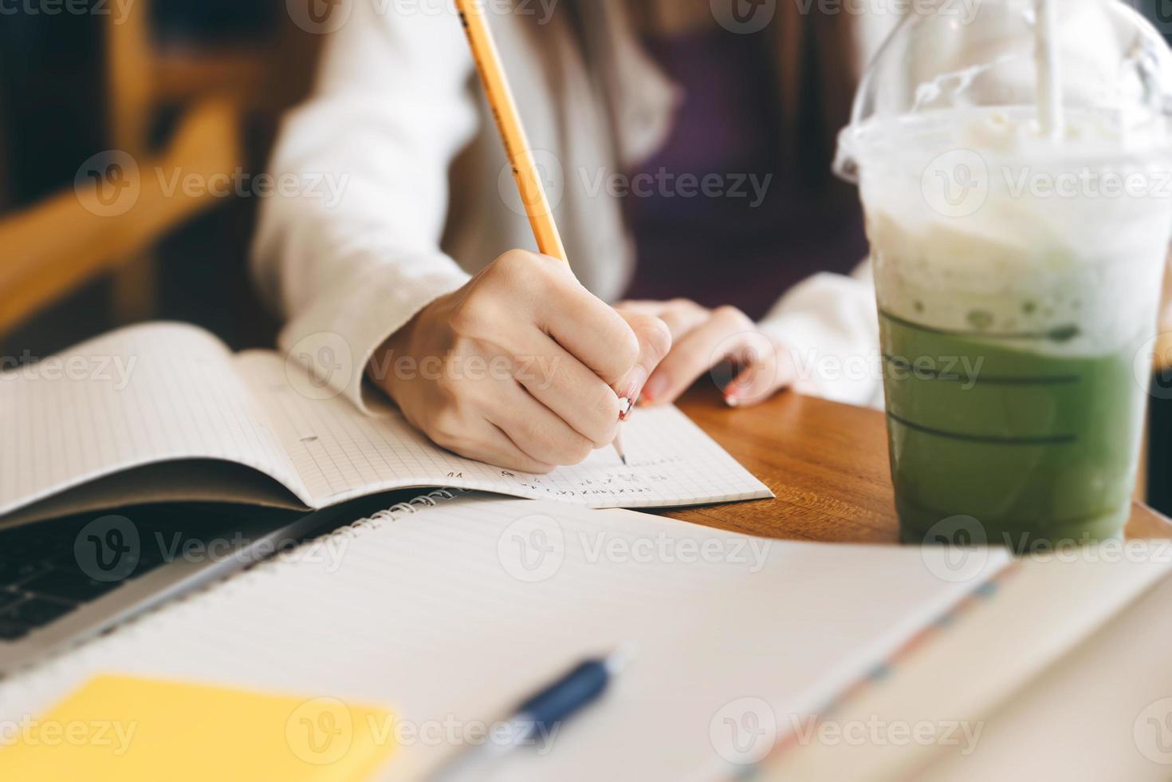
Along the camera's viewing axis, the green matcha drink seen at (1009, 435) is 46.4 cm out.
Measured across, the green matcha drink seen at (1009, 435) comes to 7.8 cm.
